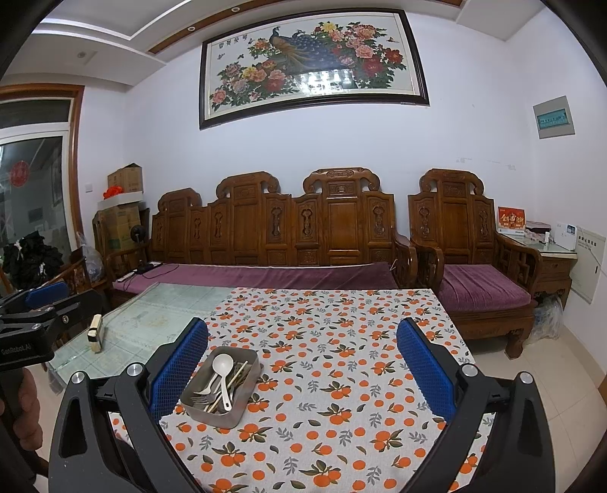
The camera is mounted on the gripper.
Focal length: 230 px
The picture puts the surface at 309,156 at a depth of 154 centimeters.
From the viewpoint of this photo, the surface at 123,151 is 189 centimeters away.
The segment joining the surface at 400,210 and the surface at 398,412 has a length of 138 centimeters.
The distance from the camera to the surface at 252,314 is 79 centimeters.
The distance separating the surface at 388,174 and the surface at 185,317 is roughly 145 centimeters.
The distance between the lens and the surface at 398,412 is 36 centimeters.
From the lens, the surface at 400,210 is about 149 centimeters away.
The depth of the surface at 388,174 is 145 centimeters.
